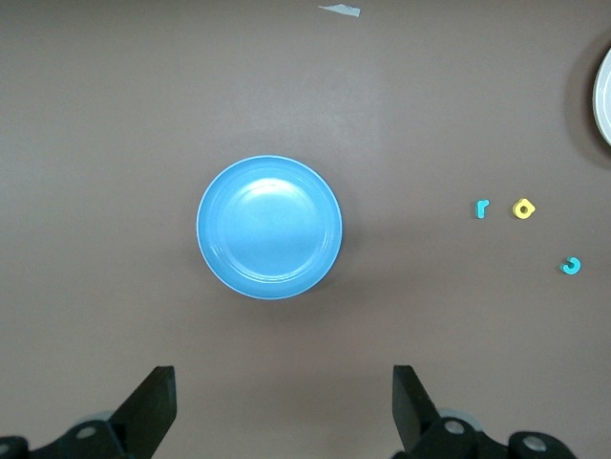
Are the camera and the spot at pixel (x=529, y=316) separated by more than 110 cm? no
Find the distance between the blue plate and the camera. 52 cm
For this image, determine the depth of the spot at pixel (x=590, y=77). 50 cm
